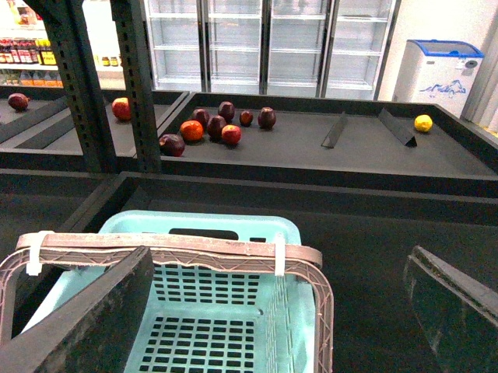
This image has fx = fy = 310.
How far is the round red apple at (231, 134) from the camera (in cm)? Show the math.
Real size ≈ 7.2 cm
Opposite edges: (231, 125), (231, 144)
Apparent size = 144 − 125 = 19 px
Depth = focal length × real size ÷ apparent size = 310 × 7.2 ÷ 19 = 117.5 cm
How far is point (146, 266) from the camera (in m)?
0.098
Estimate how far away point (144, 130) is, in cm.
76.5
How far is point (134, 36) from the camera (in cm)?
64.1
